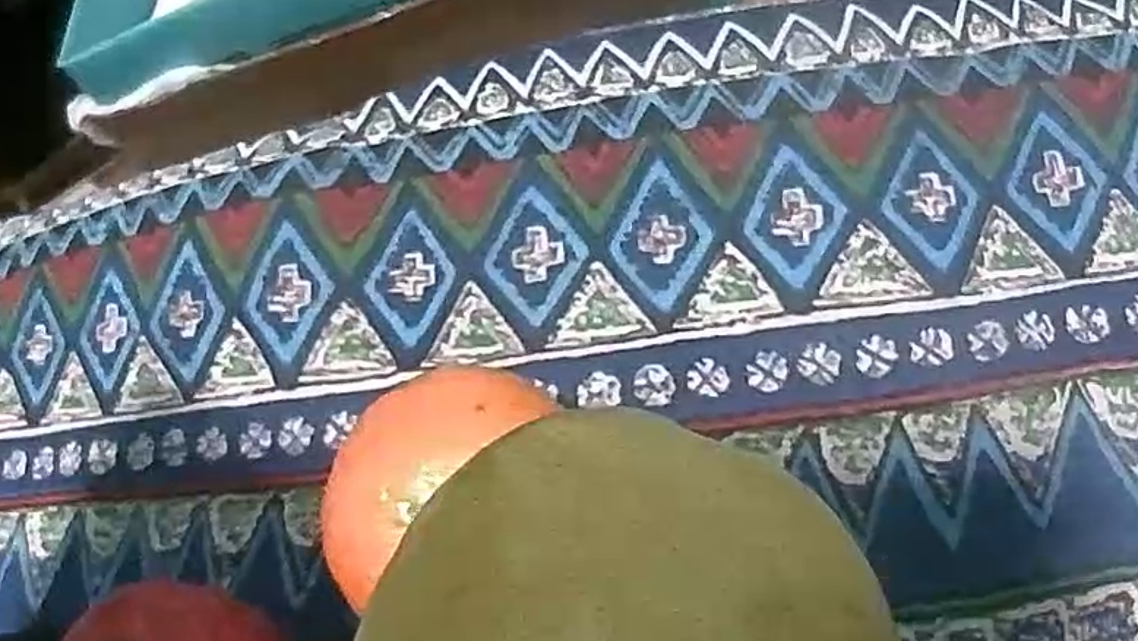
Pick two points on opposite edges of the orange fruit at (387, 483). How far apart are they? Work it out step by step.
Physical size ~ 5.2 cm
Edge pixels: (324, 549), (499, 370)
Size in pixels = sqrt((499 - 324)**2 + (549 - 370)**2) = 250 px
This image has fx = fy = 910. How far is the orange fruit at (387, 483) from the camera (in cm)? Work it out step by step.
Distance from the camera = focal length * physical size / size in pixels = 910 * 5.2 / 250 = 18.9 cm
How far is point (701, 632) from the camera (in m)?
0.082
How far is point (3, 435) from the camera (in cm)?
26.0
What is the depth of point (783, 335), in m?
0.223
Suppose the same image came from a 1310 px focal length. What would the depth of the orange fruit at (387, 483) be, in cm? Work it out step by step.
Distance from the camera = focal length * physical size / size in pixels = 1310 * 5.2 / 250 = 27.2 cm
